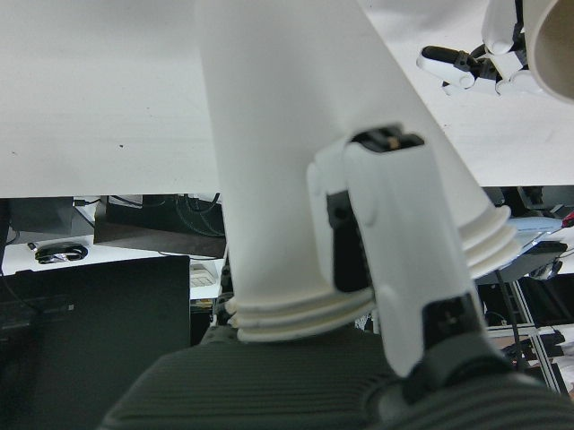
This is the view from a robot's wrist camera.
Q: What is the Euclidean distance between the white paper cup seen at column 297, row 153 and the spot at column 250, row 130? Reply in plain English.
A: Somewhere around 2.1cm.
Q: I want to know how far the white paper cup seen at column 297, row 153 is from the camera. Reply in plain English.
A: Somewhere near 14.5cm.
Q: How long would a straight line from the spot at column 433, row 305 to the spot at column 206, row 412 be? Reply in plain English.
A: Looks like 4.9cm.
